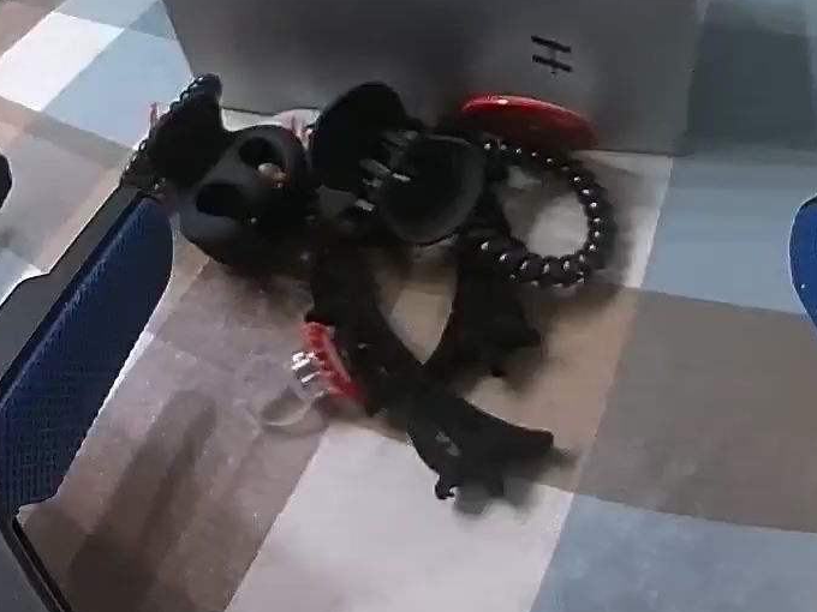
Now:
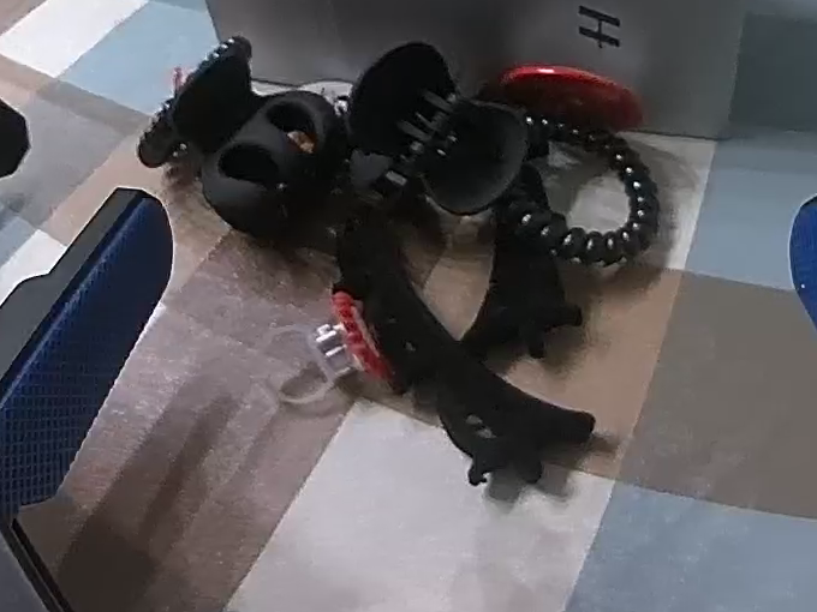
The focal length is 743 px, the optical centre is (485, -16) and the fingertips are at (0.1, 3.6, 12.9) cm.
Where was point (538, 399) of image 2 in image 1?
[499, 419]
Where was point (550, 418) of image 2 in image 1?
[512, 436]
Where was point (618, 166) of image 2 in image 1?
[575, 187]
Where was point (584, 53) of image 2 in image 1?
[539, 80]
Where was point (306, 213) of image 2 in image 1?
[283, 238]
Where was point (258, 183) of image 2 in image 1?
[232, 218]
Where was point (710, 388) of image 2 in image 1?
[665, 403]
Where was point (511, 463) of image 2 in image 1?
[476, 478]
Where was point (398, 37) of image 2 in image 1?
[357, 74]
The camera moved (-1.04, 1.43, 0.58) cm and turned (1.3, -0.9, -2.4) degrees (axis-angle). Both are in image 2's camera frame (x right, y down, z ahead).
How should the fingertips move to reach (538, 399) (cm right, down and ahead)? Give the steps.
In image 1: (499, 419)
Lens distortion: too large to triangulate
Depth by eye ≈ 15.5 cm
Right of the camera ≈ 1.3 cm
Down from the camera ≈ 9.8 cm
Offset = (right, down, depth) - fingertips = (1.3, 9.8, 15.5) - (0.1, 3.6, 12.9) = (1.2, 6.2, 2.6) cm
Would closing now pinch that exact spot? no
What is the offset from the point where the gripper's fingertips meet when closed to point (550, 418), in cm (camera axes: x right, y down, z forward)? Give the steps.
In image 1: (512, 436)
Lens distortion: too large to triangulate
Depth by eye ≈ 14.0 cm
Right of the camera ≈ 1.4 cm
Down from the camera ≈ 9.4 cm
Offset = (right, down, depth) - fingertips = (1.4, 9.4, 14.0) - (0.1, 3.6, 12.9) = (1.3, 5.8, 1.1) cm
Would closing now pinch that exact spot? no
